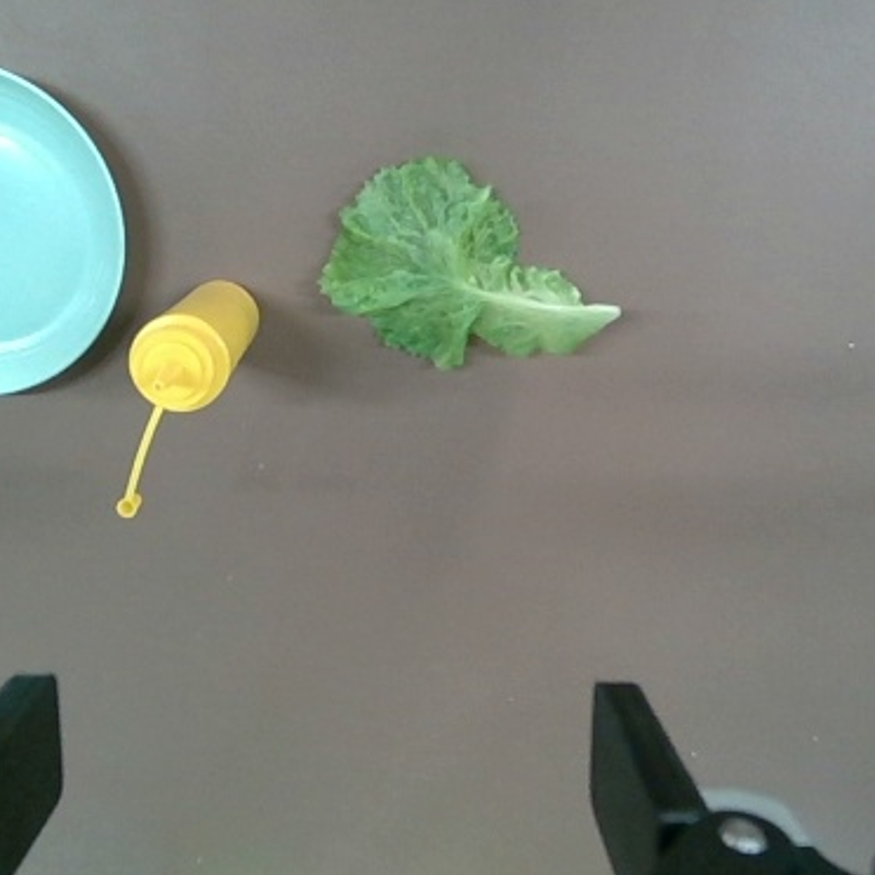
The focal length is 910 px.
I want to know how far the lettuce is from the camera.
a: 541 millimetres b: 866 millimetres
a
Tell me the sideways offset of the lettuce relative to the end effector.
a: right 45 millimetres b: left 45 millimetres
a
Tell me whether the lettuce is above or below the gripper axis in the wrist view, and how far.
a: down 77 millimetres b: up 77 millimetres
b
